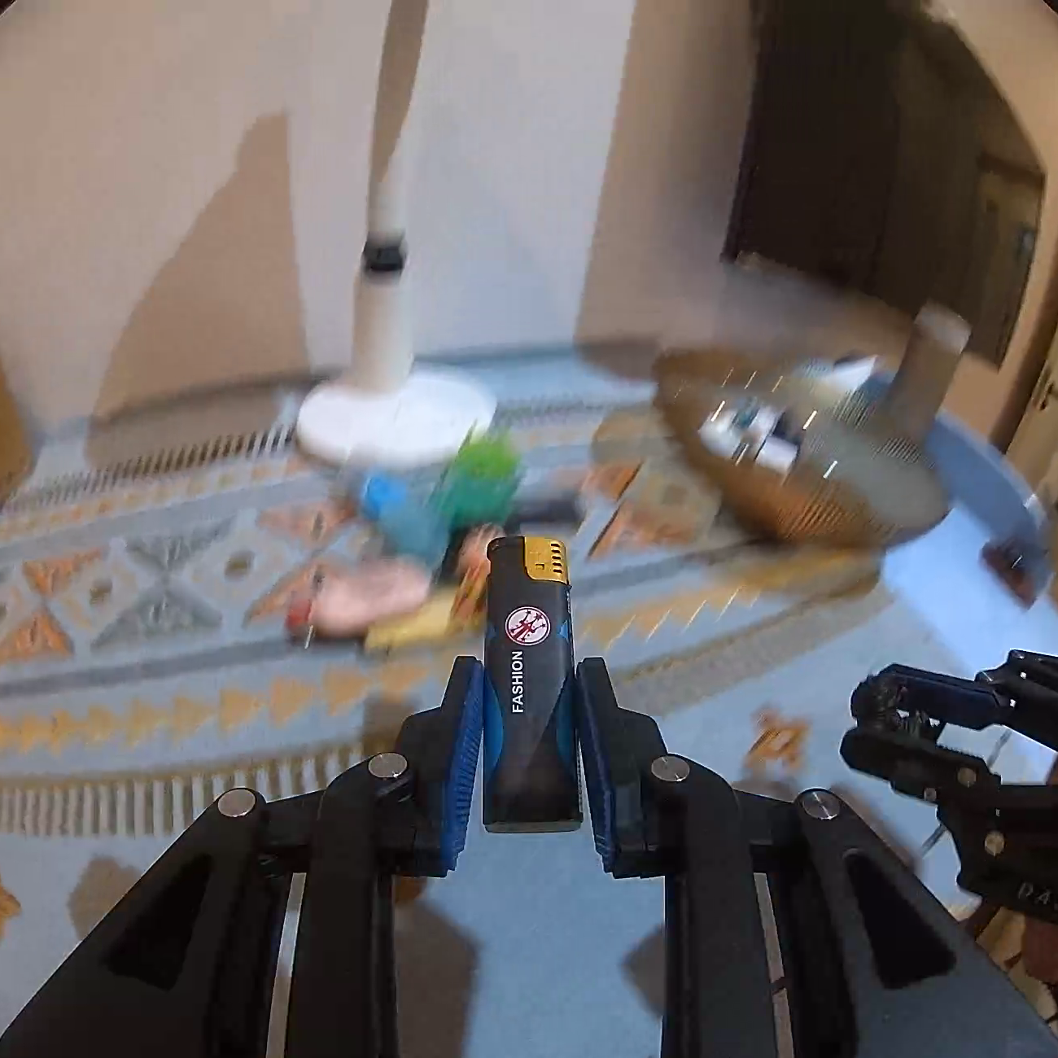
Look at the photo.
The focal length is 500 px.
Does the black lighter have a width larger than 9 millimetres? Answer: yes
camera to the black lighter distance pls
Answer in a sentence. Answer: By my estimate, the black lighter is 119 millimetres from the camera.
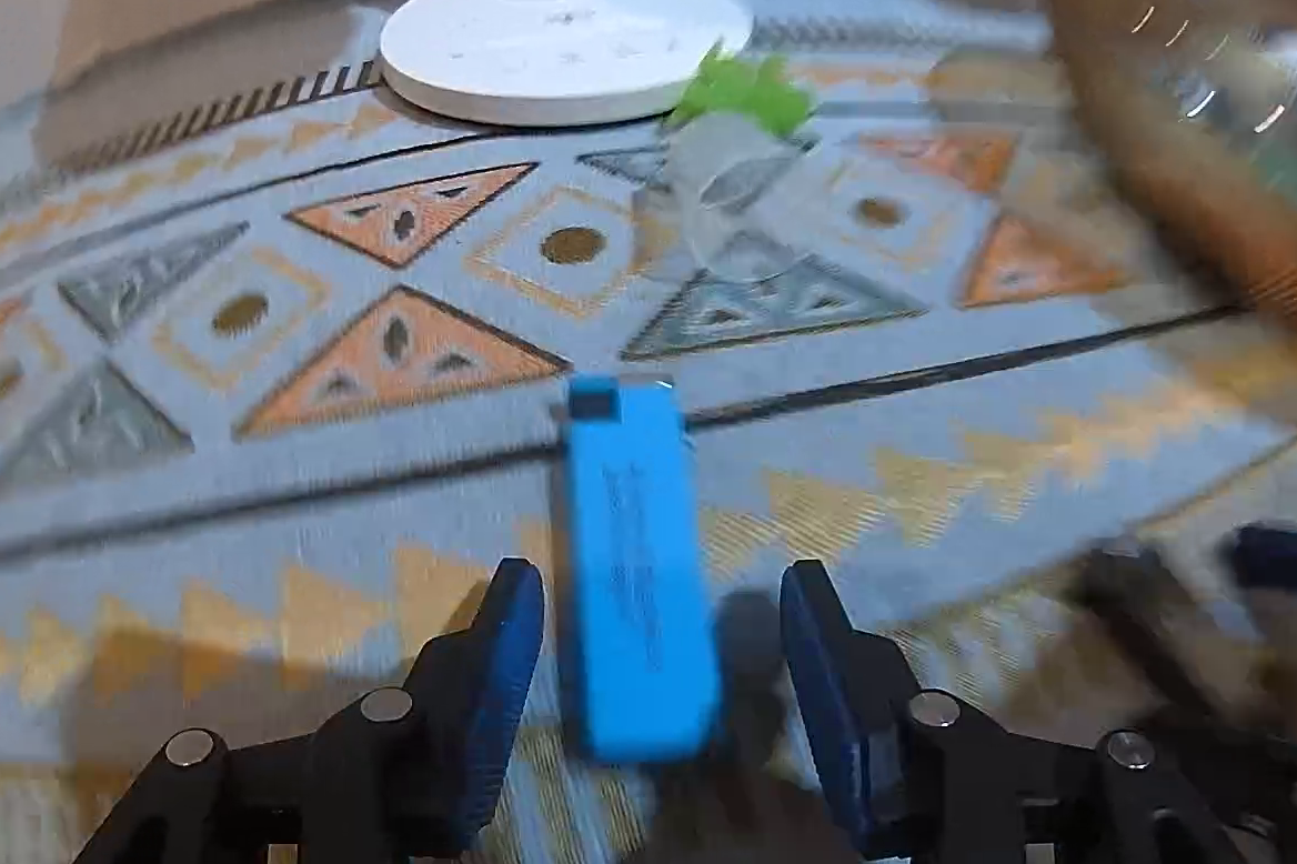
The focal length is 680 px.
camera to the green toy distance pls
Answer in a sentence. Answer: By my estimate, the green toy is 217 millimetres from the camera.
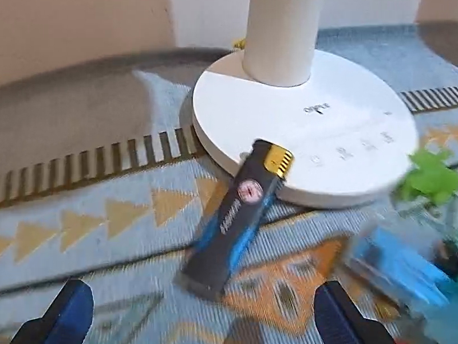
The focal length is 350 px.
camera to the black-and-blue plastic lighter distance pls
Answer in a sentence. Answer: By my estimate, the black-and-blue plastic lighter is 162 millimetres from the camera.
